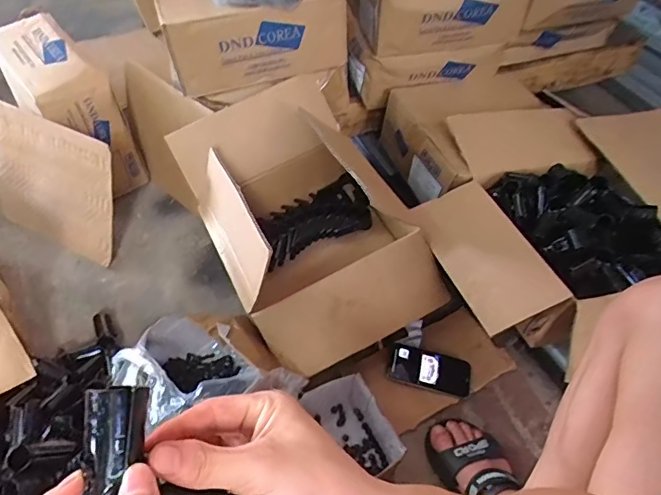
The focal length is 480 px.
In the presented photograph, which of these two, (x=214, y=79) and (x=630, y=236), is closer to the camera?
(x=630, y=236)

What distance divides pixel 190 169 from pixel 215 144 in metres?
0.07

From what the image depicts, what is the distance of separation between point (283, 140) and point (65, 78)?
16.67 inches

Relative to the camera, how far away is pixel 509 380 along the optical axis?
84.1 centimetres

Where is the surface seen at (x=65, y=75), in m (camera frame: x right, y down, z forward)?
(-0.502, -0.327, 0.909)

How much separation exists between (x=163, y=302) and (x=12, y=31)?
2.169 feet

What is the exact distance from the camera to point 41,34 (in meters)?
1.00

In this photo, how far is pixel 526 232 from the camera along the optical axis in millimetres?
772

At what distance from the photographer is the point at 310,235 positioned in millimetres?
958

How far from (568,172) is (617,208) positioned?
126mm

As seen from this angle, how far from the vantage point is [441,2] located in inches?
36.29

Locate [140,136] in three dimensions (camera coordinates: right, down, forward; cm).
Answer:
(-43.9, -25.8, 110.7)

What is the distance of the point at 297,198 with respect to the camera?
1012 millimetres

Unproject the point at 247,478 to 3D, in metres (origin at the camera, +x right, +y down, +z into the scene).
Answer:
(-0.045, 0.124, 0.257)

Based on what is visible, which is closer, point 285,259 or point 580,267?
point 580,267

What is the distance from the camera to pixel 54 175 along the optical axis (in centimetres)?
93.1

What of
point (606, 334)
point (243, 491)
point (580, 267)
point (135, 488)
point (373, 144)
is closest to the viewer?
point (135, 488)

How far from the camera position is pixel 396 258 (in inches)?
30.16

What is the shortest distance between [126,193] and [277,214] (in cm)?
36.2

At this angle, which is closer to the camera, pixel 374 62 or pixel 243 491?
pixel 243 491

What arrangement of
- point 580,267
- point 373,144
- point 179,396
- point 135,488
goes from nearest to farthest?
point 135,488, point 179,396, point 580,267, point 373,144

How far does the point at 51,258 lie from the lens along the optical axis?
3.197ft

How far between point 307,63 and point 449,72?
30.9 centimetres
